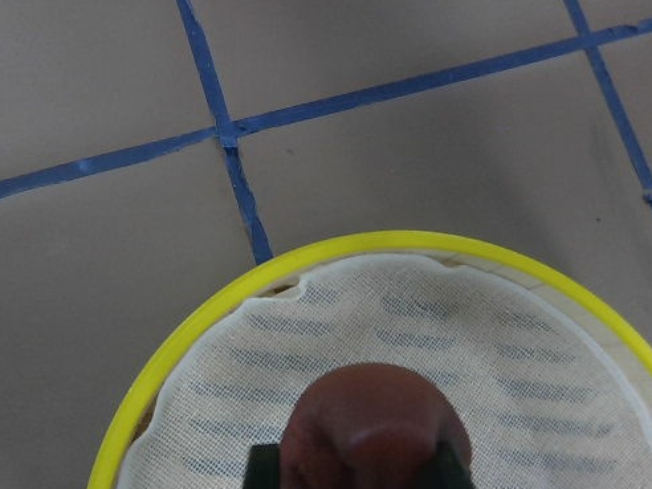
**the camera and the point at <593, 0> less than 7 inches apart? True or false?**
False.

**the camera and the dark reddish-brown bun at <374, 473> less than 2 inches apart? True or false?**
False.

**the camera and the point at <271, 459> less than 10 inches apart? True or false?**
True.

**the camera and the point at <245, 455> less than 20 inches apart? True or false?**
True.

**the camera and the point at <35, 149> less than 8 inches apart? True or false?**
False.

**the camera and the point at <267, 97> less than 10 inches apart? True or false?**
False.

